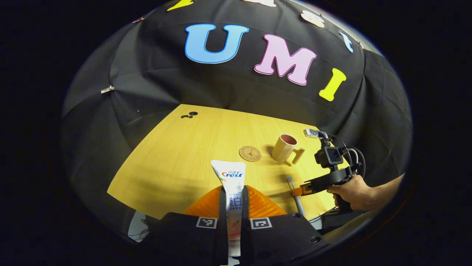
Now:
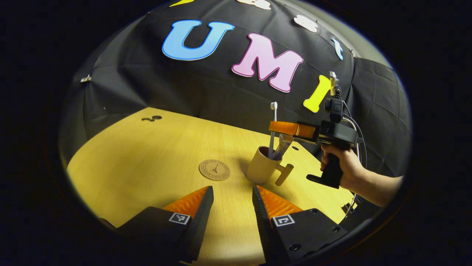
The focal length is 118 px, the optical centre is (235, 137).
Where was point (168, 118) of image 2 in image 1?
[203, 113]
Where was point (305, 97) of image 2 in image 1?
[320, 88]
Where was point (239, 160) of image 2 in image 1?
[267, 143]
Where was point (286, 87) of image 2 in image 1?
[303, 81]
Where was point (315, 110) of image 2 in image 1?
[330, 99]
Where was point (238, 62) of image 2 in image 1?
[259, 63]
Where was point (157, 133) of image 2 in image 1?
[199, 128]
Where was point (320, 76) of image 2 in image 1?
[334, 69]
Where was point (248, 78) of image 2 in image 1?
[269, 75]
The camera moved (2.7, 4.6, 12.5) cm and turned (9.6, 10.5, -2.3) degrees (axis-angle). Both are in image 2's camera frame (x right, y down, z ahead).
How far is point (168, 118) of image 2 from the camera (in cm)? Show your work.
In image 1: (203, 113)
Lens distortion: too large to triangulate
Estimated depth: about 50.3 cm
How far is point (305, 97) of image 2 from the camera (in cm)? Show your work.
In image 1: (320, 88)
Lens distortion: too large to triangulate
Estimated depth: about 61.7 cm
